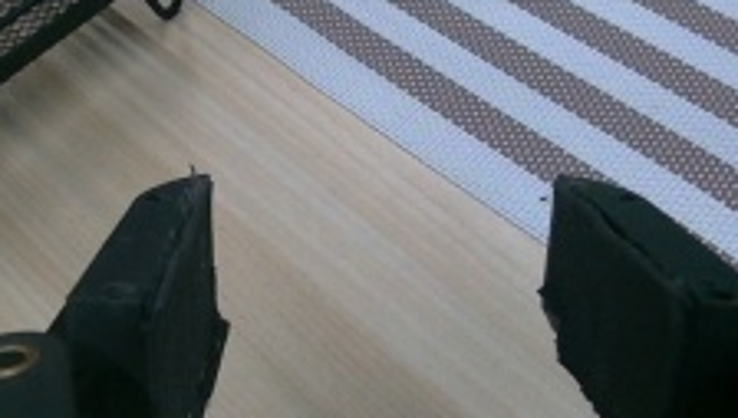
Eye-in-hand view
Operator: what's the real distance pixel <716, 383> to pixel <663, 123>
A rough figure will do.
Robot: 13 centimetres.
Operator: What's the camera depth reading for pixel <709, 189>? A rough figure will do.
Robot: 18 centimetres.
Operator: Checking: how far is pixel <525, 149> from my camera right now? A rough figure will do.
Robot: 19 centimetres.
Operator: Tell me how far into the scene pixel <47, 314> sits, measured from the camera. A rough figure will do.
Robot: 17 centimetres.
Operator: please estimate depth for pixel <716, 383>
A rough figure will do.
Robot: 7 centimetres.
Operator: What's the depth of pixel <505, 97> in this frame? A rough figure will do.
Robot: 20 centimetres.
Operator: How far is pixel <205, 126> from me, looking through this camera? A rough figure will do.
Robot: 19 centimetres.
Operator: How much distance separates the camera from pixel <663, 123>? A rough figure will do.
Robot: 19 centimetres.
